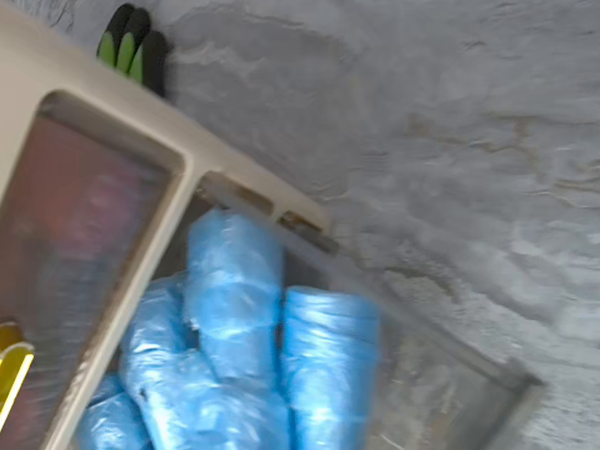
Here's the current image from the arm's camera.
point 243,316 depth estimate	18.3 cm.
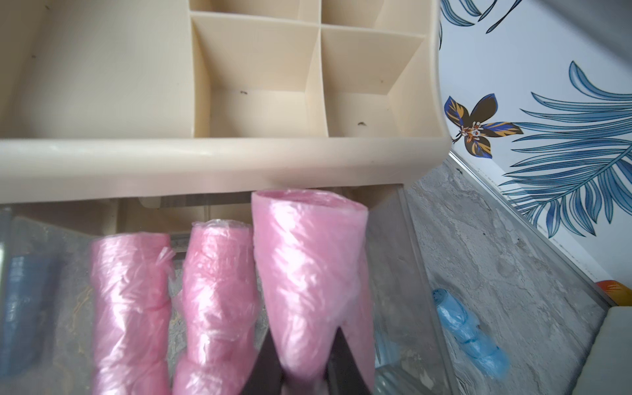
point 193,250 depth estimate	11.7 cm.
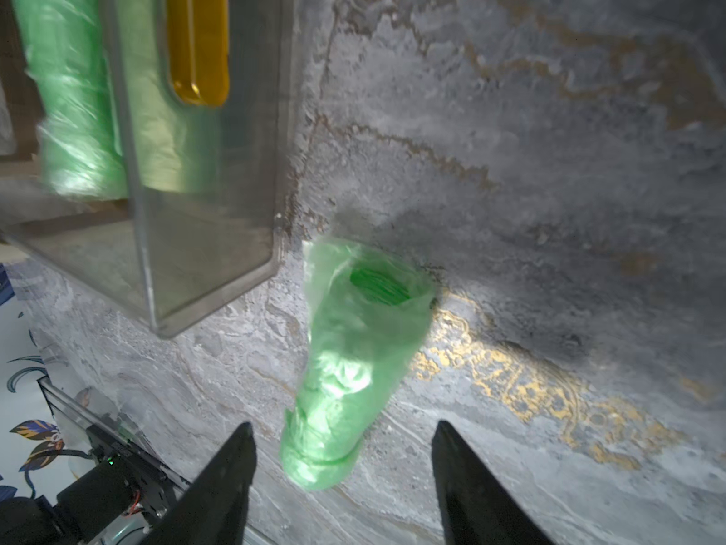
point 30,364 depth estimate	49.4 cm.
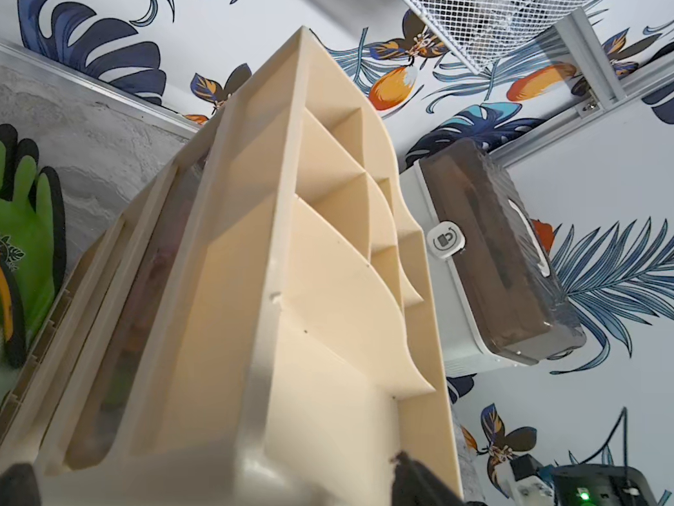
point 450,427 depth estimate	23.5 cm.
